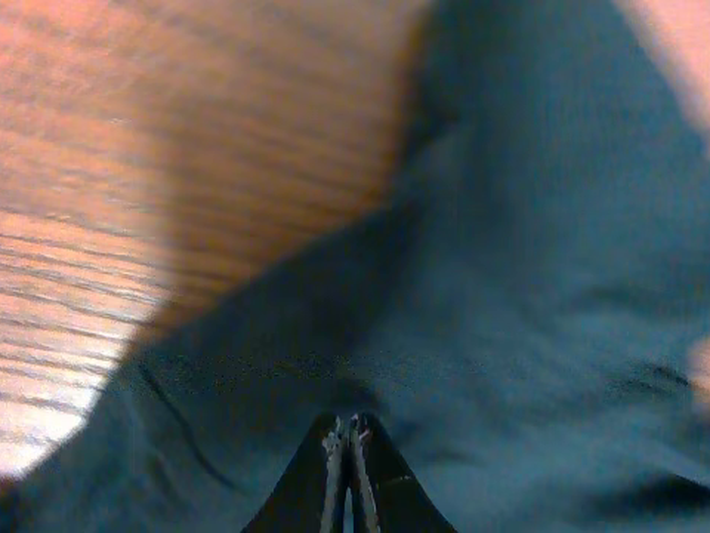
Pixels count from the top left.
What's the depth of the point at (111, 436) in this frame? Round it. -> 12 centimeters.
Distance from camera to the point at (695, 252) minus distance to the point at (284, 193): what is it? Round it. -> 3 centimeters.
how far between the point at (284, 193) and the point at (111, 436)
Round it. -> 8 centimeters.
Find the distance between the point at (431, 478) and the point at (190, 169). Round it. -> 11 centimeters.
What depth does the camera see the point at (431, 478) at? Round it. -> 15 centimeters.
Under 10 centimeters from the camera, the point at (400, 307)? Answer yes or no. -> No.
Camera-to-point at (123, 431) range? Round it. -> 12 centimeters.
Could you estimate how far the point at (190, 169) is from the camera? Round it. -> 12 centimeters.
